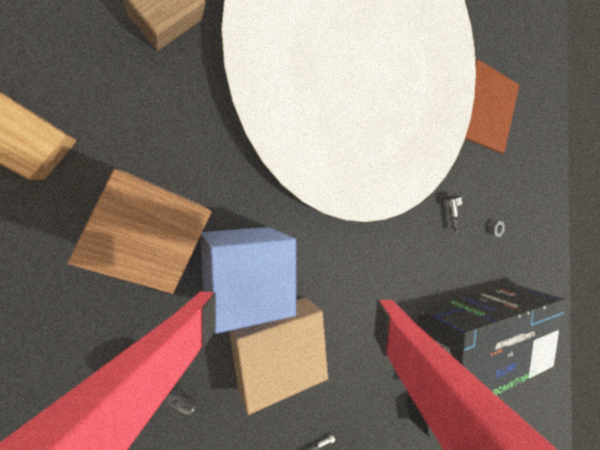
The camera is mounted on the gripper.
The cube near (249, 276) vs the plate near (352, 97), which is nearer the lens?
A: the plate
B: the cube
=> B
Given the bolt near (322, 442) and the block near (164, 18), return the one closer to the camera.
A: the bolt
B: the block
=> B
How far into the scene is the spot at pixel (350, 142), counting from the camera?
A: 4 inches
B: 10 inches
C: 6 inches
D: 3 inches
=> B
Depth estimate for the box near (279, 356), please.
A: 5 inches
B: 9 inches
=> B
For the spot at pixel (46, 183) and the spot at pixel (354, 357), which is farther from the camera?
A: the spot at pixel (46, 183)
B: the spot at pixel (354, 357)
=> B
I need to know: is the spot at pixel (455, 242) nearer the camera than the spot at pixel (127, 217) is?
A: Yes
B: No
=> B
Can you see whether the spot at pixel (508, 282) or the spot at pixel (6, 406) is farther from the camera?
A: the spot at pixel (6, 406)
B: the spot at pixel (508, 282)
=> B
